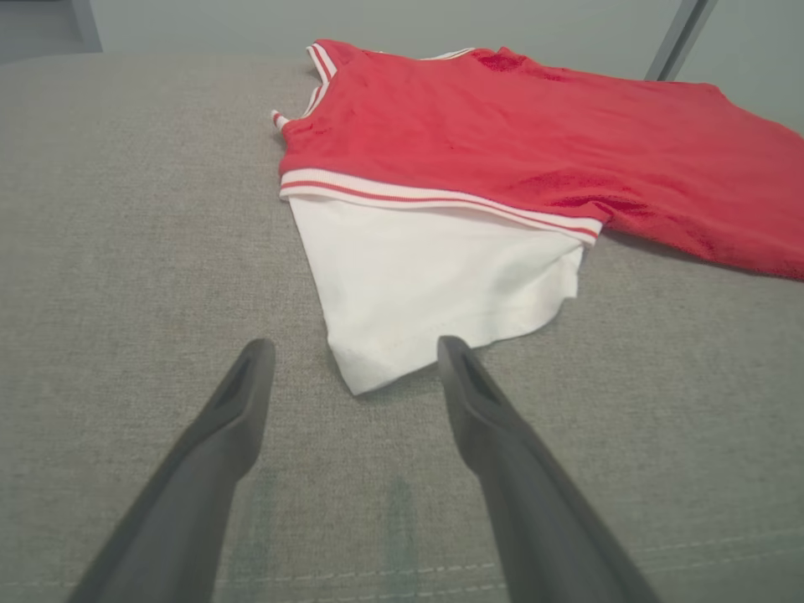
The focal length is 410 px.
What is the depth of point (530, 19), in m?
0.658
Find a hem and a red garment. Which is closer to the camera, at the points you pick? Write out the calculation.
Hem: pixel (306, 182), depth ≈ 20.8 cm
Red garment: pixel (566, 149), depth ≈ 26.1 cm
Compare the depths: 20.8 < 26.1
Closer: hem
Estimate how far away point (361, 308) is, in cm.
16.6
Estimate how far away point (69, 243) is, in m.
0.183
